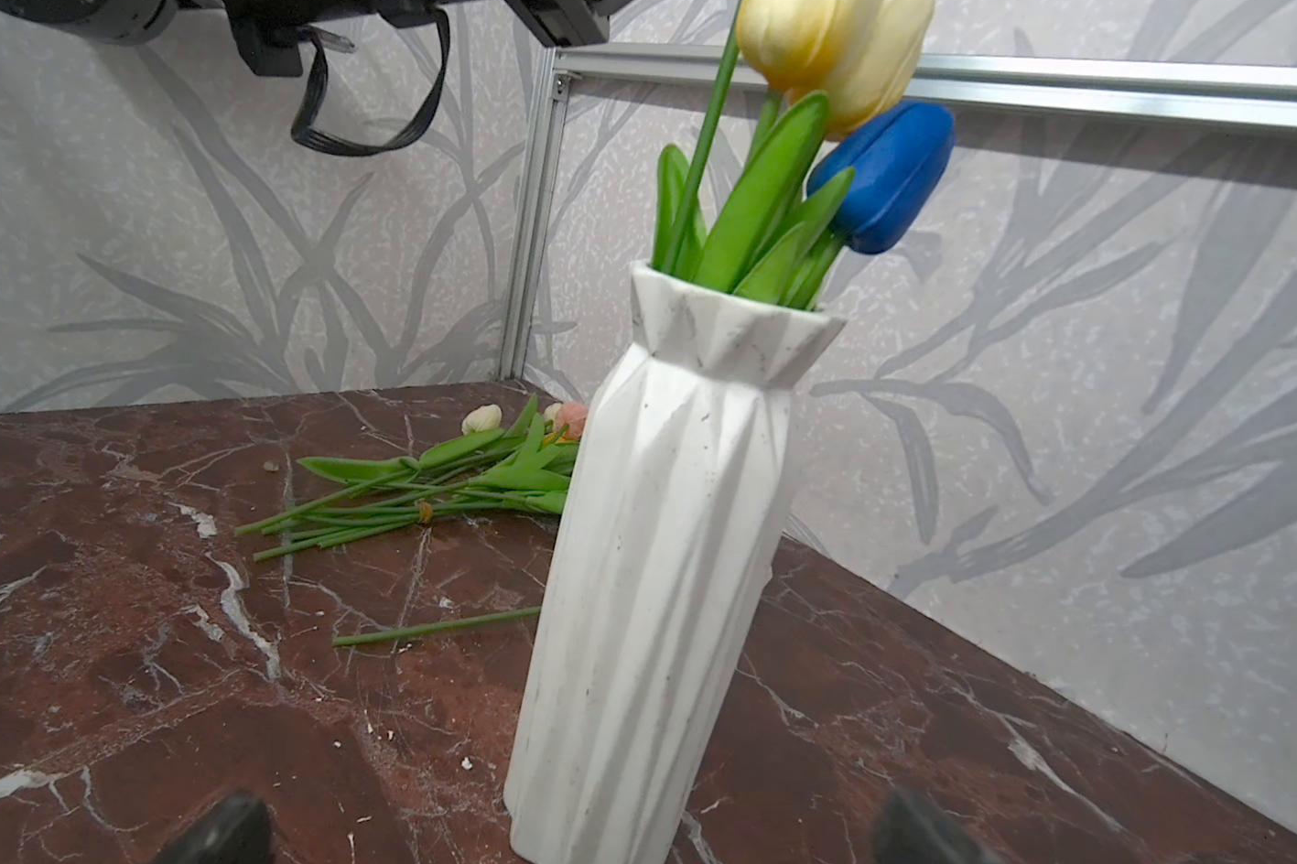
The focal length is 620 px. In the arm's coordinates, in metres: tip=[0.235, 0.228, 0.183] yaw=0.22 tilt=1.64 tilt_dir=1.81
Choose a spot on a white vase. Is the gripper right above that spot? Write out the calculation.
White vase: pixel (682, 487)
Spot straight below the gripper: below the image
Error right in the image ≈ 0.038 m
Error up in the image ≈ 0.110 m
Image right, in the arm's axes = (cos(yaw), sin(yaw)) = (cos(0.22), sin(0.22)) = (0.976, 0.218)
Image up, in the arm's axes = (-sin(yaw), cos(yaw)) = (-0.218, 0.976)
Move = error right × image right + error up × image up = 0.038 × (0.976, 0.218) + 0.110 × (-0.218, 0.976) = (0.013, 0.116) m
Target = tip + move = (0.235, 0.228) + (0.013, 0.116) = (0.248, 0.344) m
Length of the move = √(0.013² + 0.116²) = 0.117 m
Lined up (within 0.02 m)? 0.117 ≥ 0.02, so no
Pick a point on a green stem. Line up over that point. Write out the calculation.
Green stem: pixel (505, 616)
Spot straight below the gripper: below the image
Error right in the image ≈ -0.004 m
Error up in the image ≈ 0.286 m
Image right, in the arm's axes = (cos(yaw), sin(yaw)) = (cos(0.22), sin(0.22)) = (0.976, 0.218)
Image up, in the arm's axes = (-sin(yaw), cos(yaw)) = (-0.218, 0.976)
Move = error right × image right + error up × image up = -0.004 × (0.976, 0.218) + 0.286 × (-0.218, 0.976) = (-0.066, 0.278) m
Target = tip + move = (0.235, 0.228) + (-0.066, 0.278) = (0.169, 0.506) m
Length of the move = √((-0.066)² + 0.278²) = 0.286 m
Already lined up (within 0.02 m)? 0.286 ≥ 0.02, so no
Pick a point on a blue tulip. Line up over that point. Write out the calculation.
Blue tulip: pixel (902, 147)
Spot straight below the gripper: below the image
Error right in the image ≈ 0.082 m
Error up in the image ≈ 0.134 m
Image right, in the arm's axes = (cos(yaw), sin(yaw)) = (cos(0.22), sin(0.22)) = (0.976, 0.218)
Image up, in the arm's axes = (-sin(yaw), cos(yaw)) = (-0.218, 0.976)
Move = error right × image right + error up × image up = 0.082 × (0.976, 0.218) + 0.134 × (-0.218, 0.976) = (0.051, 0.149) m
Target = tip + move = (0.235, 0.228) + (0.051, 0.149) = (0.286, 0.377) m
Length of the move = √(0.051² + 0.149²) = 0.157 m
Already lined up (within 0.02 m)? 0.157 ≥ 0.02, so no
